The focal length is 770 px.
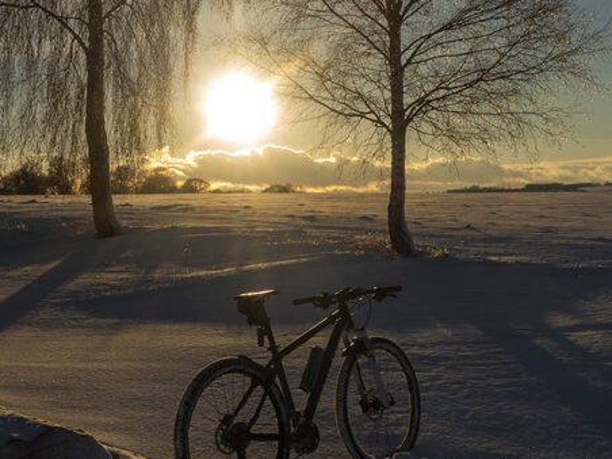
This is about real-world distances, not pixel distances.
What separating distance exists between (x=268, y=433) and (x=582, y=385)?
9.89 ft

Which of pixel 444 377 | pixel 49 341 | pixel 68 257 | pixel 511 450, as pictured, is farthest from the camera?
pixel 68 257

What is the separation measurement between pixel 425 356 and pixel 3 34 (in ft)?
35.5

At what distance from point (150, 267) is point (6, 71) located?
489 centimetres

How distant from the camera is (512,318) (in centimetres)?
862

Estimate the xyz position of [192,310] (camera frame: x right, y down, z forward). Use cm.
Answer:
(-134, 98, 983)

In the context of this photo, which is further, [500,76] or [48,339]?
[500,76]

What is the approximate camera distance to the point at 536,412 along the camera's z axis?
18.4 feet

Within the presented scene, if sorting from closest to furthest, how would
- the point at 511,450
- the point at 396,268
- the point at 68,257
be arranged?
1. the point at 511,450
2. the point at 396,268
3. the point at 68,257

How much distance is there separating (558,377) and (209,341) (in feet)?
11.8

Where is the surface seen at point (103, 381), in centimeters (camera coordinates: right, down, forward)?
(-166, 127, 693)

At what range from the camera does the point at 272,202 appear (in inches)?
1035

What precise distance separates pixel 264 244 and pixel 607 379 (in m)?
8.65

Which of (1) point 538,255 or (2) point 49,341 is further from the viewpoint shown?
(1) point 538,255

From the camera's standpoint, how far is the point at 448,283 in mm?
10644

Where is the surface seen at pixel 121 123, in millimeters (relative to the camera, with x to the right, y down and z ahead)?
(-3419, -2022, 15169)

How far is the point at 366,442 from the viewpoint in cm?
500

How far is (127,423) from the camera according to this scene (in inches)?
226

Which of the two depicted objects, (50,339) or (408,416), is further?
(50,339)

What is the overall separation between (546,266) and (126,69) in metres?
8.54

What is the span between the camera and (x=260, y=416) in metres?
4.45

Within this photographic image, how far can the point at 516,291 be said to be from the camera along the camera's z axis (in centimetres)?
1005

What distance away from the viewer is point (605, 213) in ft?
72.0
